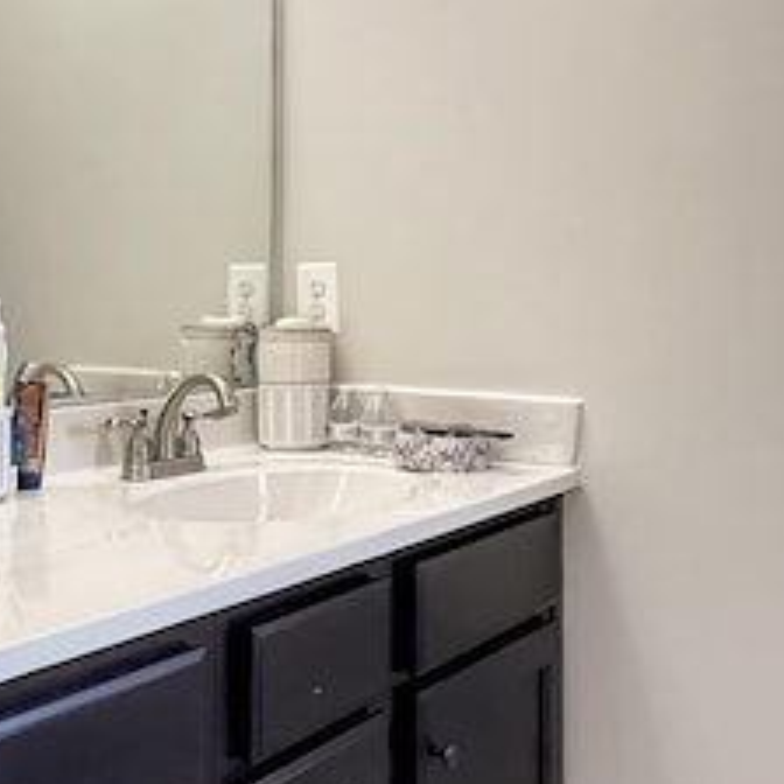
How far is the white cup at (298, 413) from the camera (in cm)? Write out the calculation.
Edges: (255, 417), (329, 417)
Real size ~ 12.8 cm
Apparent size = 329 - 255 = 74 px
Focal length ~ 1070 px
Distance = focal length * real size / apparent size = 1070 * 12.8 / 74 = 185.1 cm
